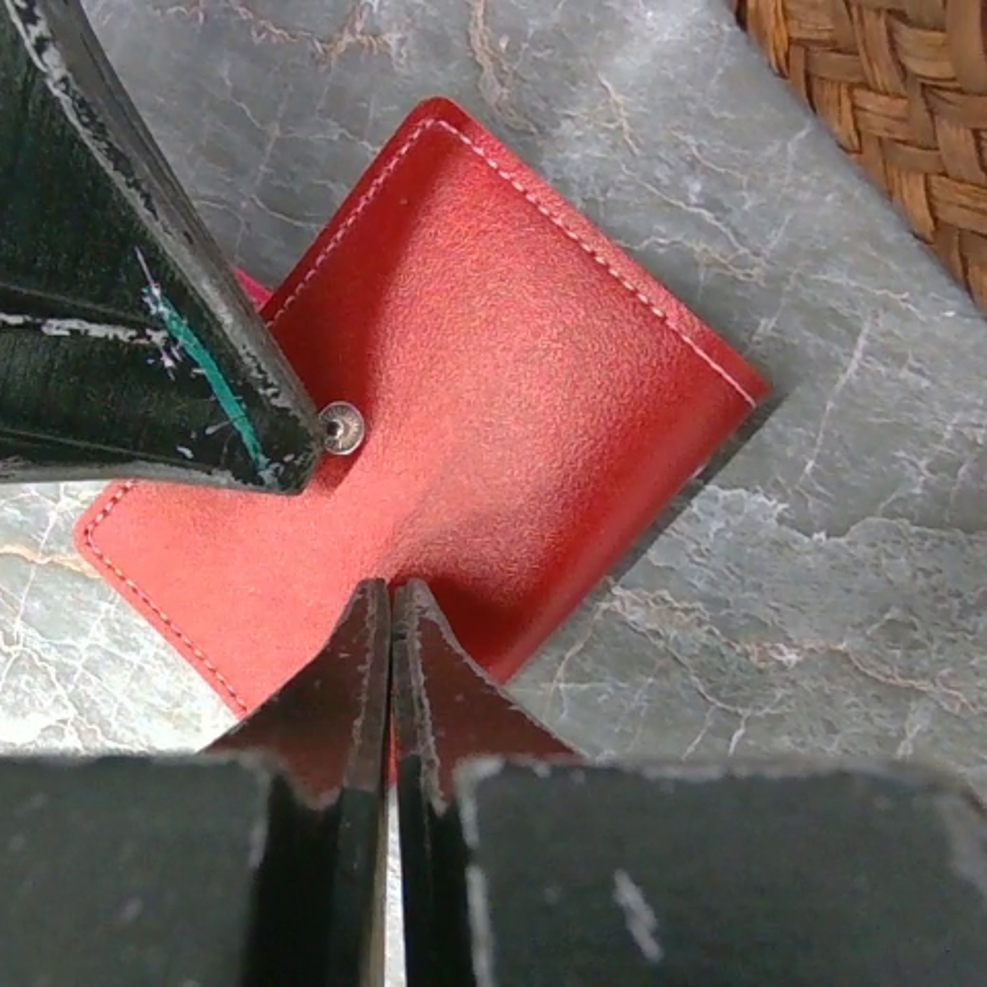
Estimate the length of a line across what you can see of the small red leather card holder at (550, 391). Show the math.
Actual size ~ 10.3 cm
Opposite edges: (210, 679), (603, 237)
Size in pixels = sqrt((603 - 210)**2 + (679 - 237)**2) = 591 px
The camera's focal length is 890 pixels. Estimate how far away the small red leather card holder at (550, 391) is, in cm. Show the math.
Depth = focal length * actual size / size in pixels = 890 * 10.3 / 591 = 15.5 cm
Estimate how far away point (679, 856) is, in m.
0.032
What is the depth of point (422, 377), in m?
0.148
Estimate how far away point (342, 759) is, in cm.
7.6
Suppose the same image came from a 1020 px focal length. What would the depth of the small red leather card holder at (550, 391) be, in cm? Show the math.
Depth = focal length * actual size / size in pixels = 1020 * 10.3 / 591 = 17.8 cm
